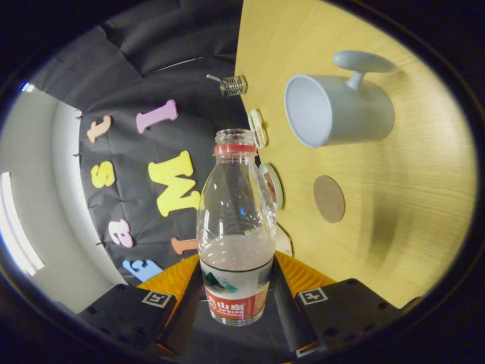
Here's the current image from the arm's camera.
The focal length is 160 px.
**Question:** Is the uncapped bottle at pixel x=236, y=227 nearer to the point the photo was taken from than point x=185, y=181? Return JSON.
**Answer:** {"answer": true}

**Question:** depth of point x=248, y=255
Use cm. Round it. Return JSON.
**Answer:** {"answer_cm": 10}

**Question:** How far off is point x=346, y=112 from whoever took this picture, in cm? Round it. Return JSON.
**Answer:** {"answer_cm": 9}

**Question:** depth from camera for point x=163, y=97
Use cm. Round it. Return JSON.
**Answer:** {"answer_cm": 79}

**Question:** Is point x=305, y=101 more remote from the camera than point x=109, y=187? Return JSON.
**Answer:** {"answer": false}

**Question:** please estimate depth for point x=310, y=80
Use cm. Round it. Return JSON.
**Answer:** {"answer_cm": 9}

